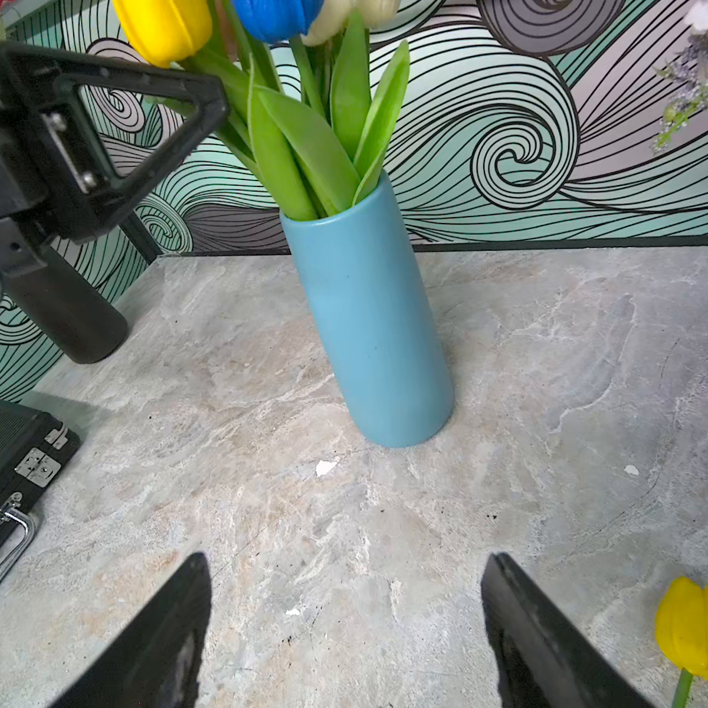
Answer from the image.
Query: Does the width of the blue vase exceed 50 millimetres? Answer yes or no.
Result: yes
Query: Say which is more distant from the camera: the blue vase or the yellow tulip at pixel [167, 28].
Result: the blue vase
